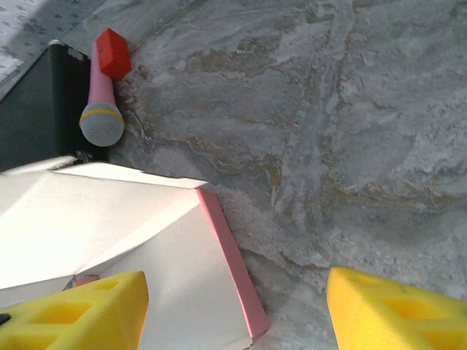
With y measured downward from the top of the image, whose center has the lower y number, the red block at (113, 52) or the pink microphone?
the red block
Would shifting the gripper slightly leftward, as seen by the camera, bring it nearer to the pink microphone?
yes
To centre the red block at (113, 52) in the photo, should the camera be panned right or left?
left
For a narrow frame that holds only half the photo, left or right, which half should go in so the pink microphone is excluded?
right
